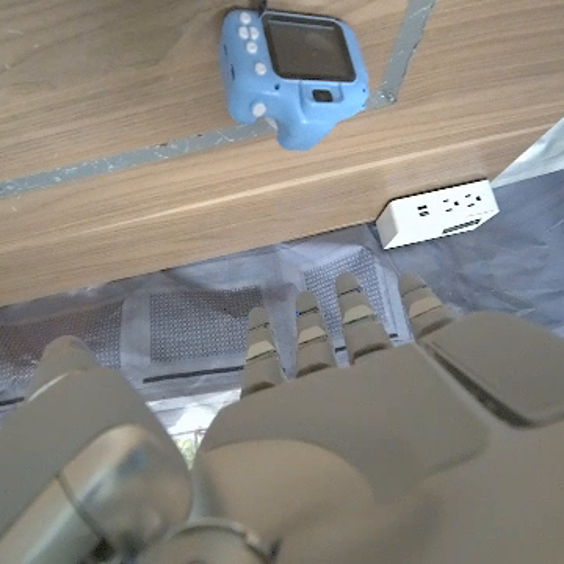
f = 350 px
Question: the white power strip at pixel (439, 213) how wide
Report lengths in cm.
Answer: 6.4 centimeters

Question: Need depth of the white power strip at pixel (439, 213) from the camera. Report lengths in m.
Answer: 0.469 meters

